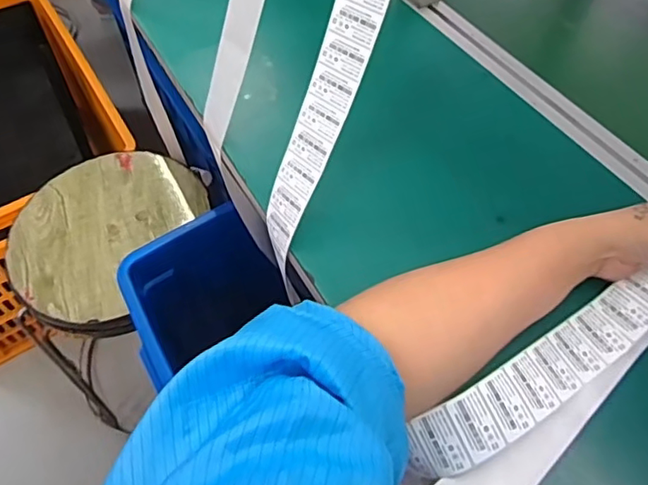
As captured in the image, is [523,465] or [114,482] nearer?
[114,482]

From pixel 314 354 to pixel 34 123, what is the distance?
102.6cm

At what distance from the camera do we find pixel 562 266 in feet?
1.35

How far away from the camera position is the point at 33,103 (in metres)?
1.08

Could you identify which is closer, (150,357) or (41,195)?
(150,357)

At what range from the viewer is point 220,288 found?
2.580 ft

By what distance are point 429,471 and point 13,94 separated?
1.07m

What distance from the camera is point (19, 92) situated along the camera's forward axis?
107.5 centimetres

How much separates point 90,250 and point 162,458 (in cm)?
54.0

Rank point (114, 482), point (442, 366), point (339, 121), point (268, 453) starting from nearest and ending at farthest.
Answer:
1. point (268, 453)
2. point (114, 482)
3. point (442, 366)
4. point (339, 121)

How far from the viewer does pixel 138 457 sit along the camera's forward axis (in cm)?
30.6

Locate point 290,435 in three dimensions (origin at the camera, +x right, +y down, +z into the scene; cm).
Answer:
(-1.5, 8.4, 26.4)

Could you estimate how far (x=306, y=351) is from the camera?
0.30 m

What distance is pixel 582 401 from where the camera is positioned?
405 mm

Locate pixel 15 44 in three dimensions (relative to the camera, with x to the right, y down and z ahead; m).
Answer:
(-0.613, -0.395, 1.051)

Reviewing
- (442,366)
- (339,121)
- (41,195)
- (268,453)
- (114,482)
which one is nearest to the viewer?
(268,453)

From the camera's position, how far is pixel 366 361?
1.064 ft

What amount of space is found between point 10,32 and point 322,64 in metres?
0.94

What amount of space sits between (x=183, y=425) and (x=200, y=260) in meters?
0.47

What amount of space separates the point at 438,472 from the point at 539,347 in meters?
0.11

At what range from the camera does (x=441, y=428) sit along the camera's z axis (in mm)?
381

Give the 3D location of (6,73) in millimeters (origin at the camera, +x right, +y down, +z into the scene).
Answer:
(-632, -339, 1061)
